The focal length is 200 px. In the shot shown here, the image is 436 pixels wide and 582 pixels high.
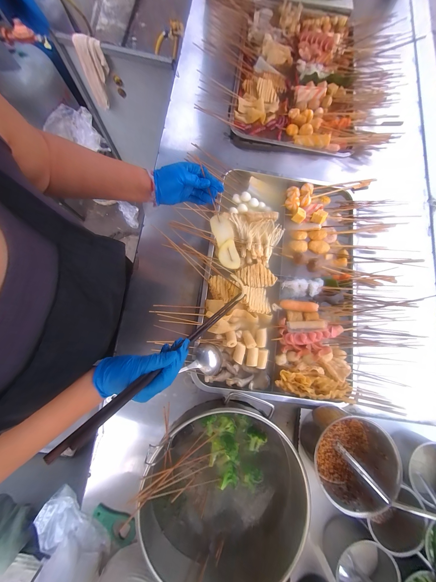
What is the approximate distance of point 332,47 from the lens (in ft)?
2.052

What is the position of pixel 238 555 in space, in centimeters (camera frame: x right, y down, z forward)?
(3.9, 51.0, 38.4)

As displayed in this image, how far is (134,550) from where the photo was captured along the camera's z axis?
1.223ft

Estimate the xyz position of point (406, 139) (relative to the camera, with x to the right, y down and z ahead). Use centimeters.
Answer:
(52.5, -41.9, 55.3)

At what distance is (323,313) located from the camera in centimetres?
52.3

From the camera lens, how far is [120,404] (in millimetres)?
248

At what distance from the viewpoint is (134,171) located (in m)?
0.360

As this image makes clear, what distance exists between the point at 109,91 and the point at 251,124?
66.8 cm

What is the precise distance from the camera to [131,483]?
446 mm

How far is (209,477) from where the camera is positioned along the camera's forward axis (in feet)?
1.355

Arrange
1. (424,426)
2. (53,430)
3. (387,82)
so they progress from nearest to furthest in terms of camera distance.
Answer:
(53,430)
(424,426)
(387,82)

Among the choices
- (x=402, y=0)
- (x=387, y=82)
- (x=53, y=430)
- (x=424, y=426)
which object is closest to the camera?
(x=53, y=430)

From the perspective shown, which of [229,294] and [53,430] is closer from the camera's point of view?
[53,430]

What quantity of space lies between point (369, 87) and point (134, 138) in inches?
38.60

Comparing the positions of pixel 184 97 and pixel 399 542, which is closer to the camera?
pixel 399 542

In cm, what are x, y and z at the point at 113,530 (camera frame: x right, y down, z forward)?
(-20.6, 47.2, 39.2)

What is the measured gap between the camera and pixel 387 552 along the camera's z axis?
349 millimetres

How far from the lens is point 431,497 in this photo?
1.243 feet

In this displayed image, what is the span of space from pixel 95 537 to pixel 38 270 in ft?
1.737

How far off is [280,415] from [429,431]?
1.078 feet

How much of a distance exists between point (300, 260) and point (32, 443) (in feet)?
1.933

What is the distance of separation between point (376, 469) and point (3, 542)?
30.02 inches

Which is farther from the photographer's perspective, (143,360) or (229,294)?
(229,294)
